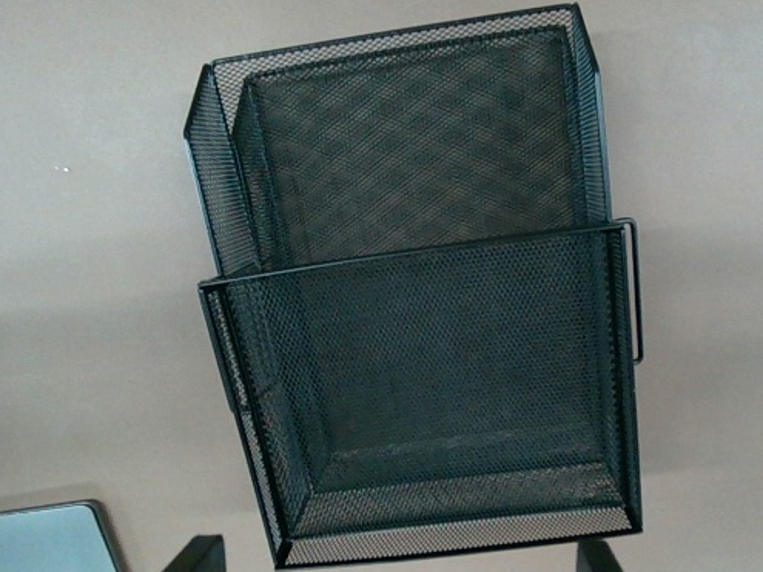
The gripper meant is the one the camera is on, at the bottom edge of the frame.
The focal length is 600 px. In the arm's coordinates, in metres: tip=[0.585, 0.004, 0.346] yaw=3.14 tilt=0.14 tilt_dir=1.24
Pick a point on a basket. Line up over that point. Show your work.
Basket: pixel (427, 352)
Spot straight below the gripper: (447, 306)
Gap right in the image ≈ -0.018 m
Gap up in the image ≈ -0.039 m
Image right, in the arm's axes = (cos(yaw), sin(yaw)) = (cos(3.14), sin(3.14)) = (-1.000, 0.002)
Image up, in the arm's axes = (-sin(yaw), cos(yaw)) = (-0.002, -1.000)
Move = gap right · image right + gap up · image up = -0.018 · (-1.000, 0.002) + (-0.039) · (-0.002, -1.000) = (0.018, 0.039) m
Goal = tip + move = (0.585, 0.004) + (0.018, 0.039) = (0.603, 0.043) m
Length of the move = √(0.018² + 0.039²) = 0.043 m
Lined up to begin with (within 0.02 m)? 0.043 ≥ 0.02, so no
